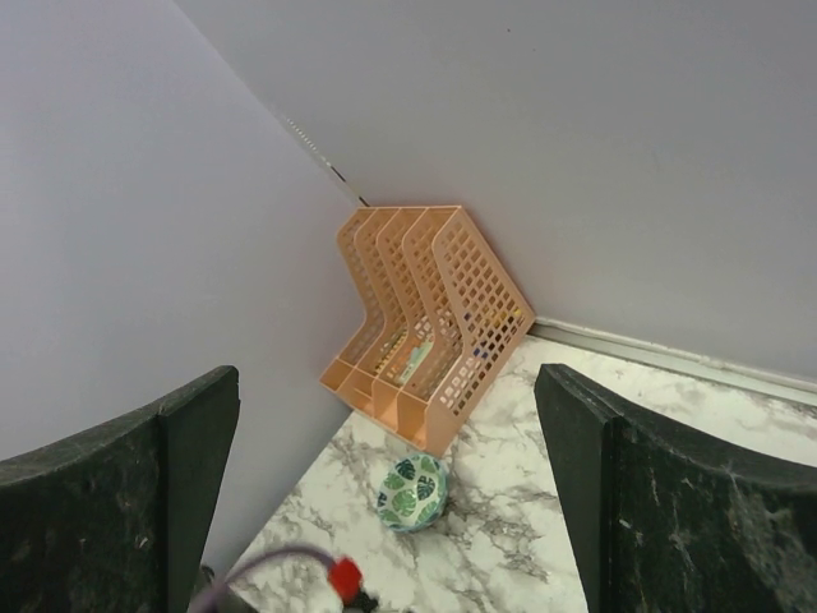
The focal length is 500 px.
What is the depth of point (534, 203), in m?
0.67
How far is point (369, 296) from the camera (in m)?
1.05
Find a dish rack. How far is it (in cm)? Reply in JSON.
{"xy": [406, 382], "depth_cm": 87.7}
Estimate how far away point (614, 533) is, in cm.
9.6
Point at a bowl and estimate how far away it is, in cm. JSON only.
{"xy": [412, 492], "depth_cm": 80.2}
